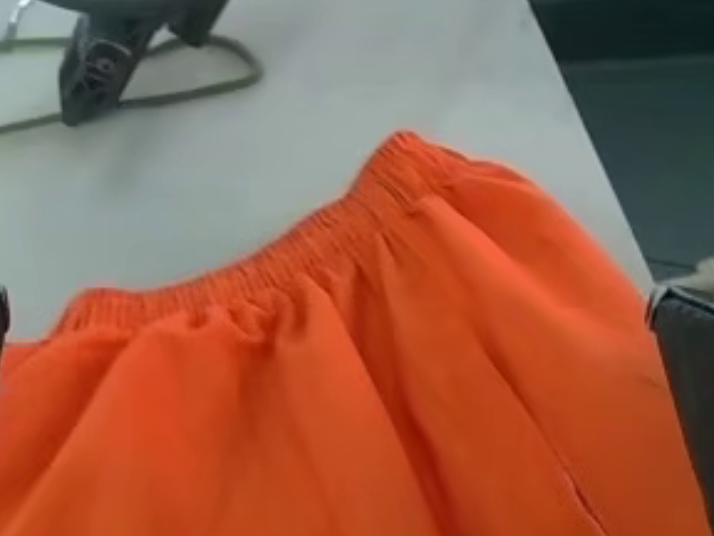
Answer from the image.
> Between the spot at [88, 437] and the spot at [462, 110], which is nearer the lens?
spot at [88, 437]
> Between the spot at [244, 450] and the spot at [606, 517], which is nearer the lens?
spot at [606, 517]
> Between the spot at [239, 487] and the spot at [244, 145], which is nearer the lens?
spot at [239, 487]
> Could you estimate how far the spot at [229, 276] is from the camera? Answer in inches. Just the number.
12.7
